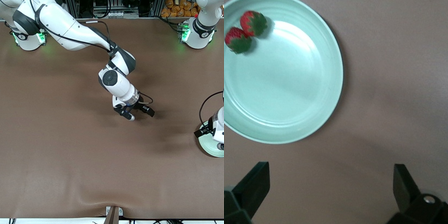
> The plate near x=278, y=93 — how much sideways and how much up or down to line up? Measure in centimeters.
left by 8.6 cm, up by 5.3 cm
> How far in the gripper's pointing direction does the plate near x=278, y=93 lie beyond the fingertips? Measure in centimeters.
14.3 cm
